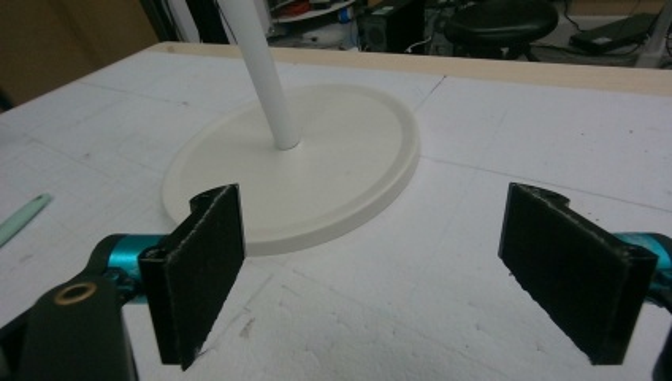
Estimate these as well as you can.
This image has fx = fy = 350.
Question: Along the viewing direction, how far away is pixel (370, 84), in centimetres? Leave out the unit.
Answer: 35.2

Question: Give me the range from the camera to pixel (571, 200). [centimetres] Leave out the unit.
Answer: 19.1

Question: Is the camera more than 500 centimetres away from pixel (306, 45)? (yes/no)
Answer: no

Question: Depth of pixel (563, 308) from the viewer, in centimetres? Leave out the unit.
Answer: 7.7

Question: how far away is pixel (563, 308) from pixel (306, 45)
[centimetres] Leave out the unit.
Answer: 271.7

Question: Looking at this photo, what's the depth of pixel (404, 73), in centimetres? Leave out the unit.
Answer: 35.7

